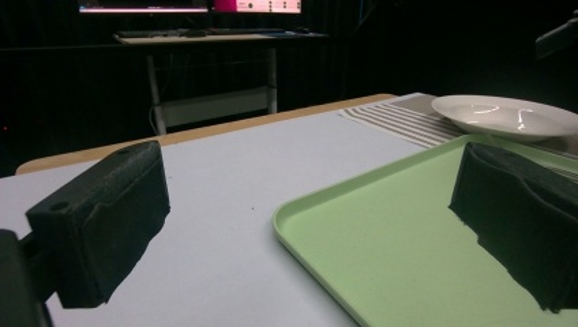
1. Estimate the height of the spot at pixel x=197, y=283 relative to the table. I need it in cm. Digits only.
0.0
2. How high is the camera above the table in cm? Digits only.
16.9
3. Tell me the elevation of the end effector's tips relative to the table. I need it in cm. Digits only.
11.4
